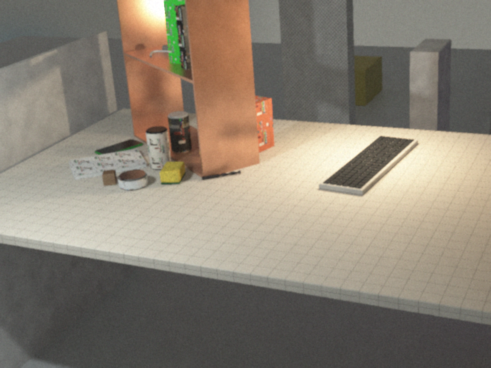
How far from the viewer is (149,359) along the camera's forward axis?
2768mm

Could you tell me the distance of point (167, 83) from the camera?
278.8 cm

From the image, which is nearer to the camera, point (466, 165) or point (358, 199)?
point (358, 199)

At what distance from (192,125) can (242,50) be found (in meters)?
0.602

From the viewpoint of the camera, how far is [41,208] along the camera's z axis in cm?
225.7

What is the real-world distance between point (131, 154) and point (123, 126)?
0.359m

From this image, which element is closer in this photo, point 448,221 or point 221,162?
point 448,221

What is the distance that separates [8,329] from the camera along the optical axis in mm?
2708

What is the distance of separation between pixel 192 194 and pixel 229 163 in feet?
0.613

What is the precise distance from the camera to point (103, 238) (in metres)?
2.046

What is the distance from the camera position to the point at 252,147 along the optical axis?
2430 millimetres

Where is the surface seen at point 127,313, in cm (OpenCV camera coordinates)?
(-44.3, 49.0, 306.2)

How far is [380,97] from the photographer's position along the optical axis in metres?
5.440

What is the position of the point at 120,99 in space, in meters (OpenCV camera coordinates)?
(-0.906, -0.613, 5.875)

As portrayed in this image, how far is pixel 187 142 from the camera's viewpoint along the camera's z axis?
100.87 inches

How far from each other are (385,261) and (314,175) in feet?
1.846

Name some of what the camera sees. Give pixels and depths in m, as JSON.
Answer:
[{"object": "phone", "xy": [120, 147], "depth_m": 2.667}]

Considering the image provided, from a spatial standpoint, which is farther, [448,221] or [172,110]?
[172,110]
